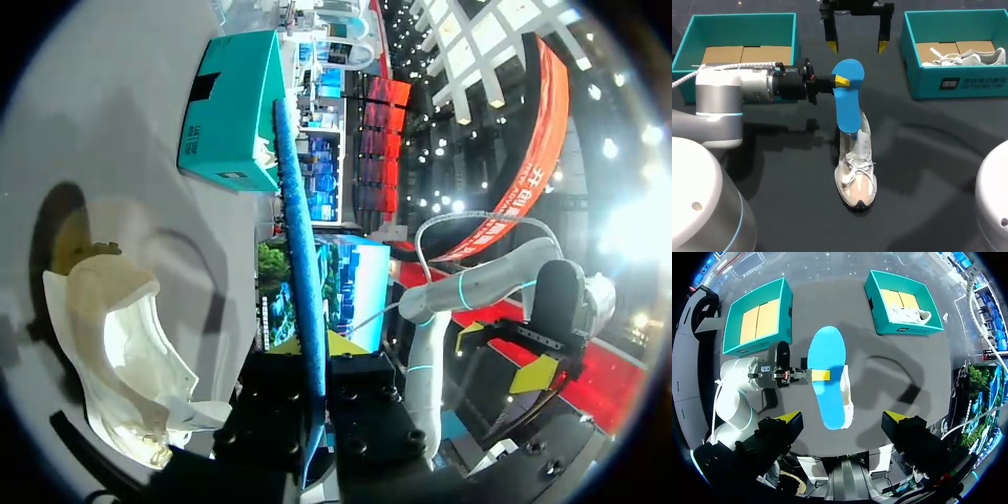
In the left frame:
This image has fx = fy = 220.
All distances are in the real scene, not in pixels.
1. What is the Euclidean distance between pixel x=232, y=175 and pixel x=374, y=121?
approximately 7.68 m
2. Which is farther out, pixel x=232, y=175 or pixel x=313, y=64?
pixel x=313, y=64
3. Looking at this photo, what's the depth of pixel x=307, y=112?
approximately 6.07 m
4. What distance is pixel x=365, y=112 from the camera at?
approximately 6.44 m
